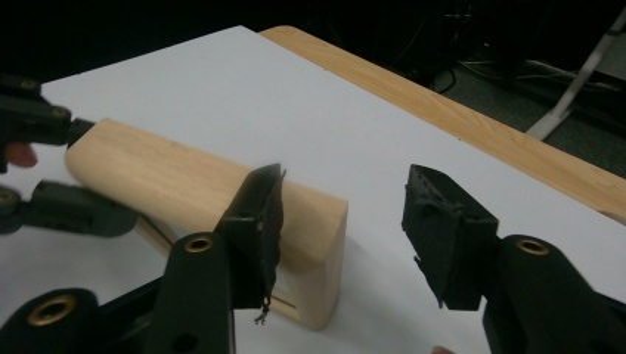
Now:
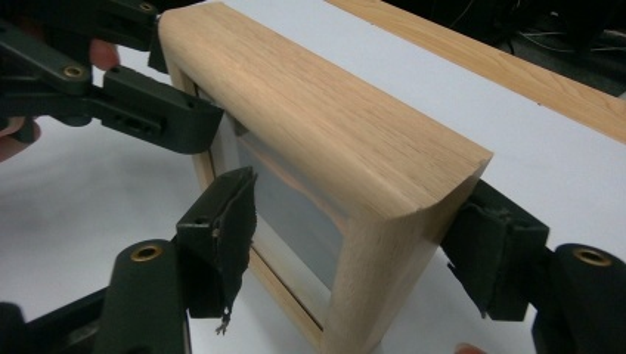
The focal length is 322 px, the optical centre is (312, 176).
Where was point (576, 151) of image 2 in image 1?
[486, 178]
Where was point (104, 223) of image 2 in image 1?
[93, 260]
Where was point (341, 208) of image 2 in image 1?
[298, 242]
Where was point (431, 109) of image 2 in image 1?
[375, 146]
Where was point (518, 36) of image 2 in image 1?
[458, 64]
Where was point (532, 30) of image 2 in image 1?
[469, 58]
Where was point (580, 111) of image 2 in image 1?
[493, 143]
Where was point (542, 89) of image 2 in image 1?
[464, 124]
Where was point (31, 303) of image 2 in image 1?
hidden
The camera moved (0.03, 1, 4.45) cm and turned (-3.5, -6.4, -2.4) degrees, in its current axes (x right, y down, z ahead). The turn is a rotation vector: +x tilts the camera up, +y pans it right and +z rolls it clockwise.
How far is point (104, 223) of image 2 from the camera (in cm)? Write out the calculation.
In image 1: (93, 260)
Lens distortion: small
Corrected for the turn = (93, 260) rotated by (3.5, 6.4, 2.4) degrees = (142, 227)
Disparity in x = 142 − 104 = 38 px
Pixels from centre = 142 − 312 = -170 px
Depth = (focal length × move right − pixels from centre × move ahead) / disparity = (322 × 0.03 − (-170) × 4.45) / 38 = (9.66 − (-756.5)) / 38 = 766.16 / 38 = 20.2 cm
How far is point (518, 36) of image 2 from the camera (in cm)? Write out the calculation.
In image 1: (458, 64)
Lens distortion: small
Corrected for the turn = (458, 64) rotated by (3.5, 6.4, 2.4) degrees = (514, 41)
Disparity in y = 41 − 36 = 5 px, too small to triangulate
Depth ≈ 157.1 cm
